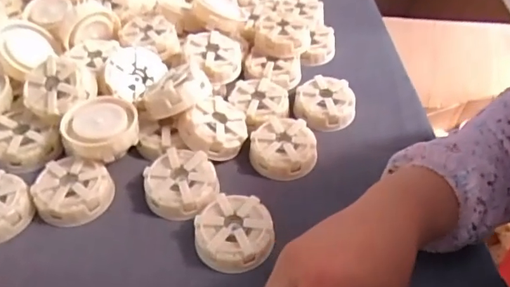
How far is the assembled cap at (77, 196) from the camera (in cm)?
42.9
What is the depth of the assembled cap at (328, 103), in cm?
51.8
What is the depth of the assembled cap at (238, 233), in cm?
40.4
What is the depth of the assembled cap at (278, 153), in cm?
47.5
